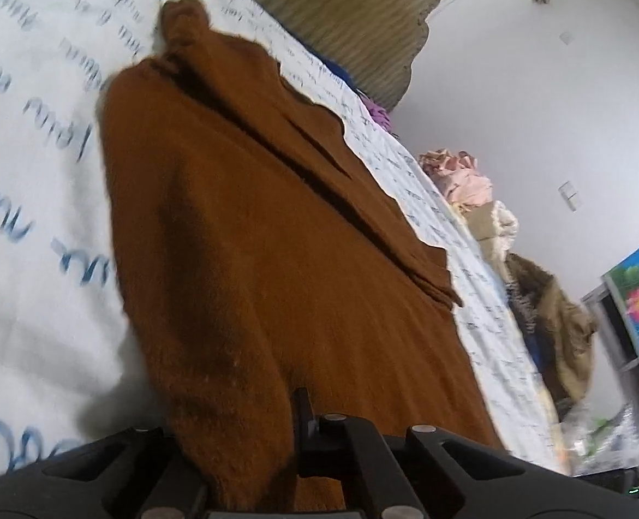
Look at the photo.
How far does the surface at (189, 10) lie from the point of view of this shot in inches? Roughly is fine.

11 in

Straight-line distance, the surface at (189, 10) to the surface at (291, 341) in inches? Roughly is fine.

11 in

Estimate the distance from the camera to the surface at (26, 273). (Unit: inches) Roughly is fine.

4 in

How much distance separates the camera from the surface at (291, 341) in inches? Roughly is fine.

7 in

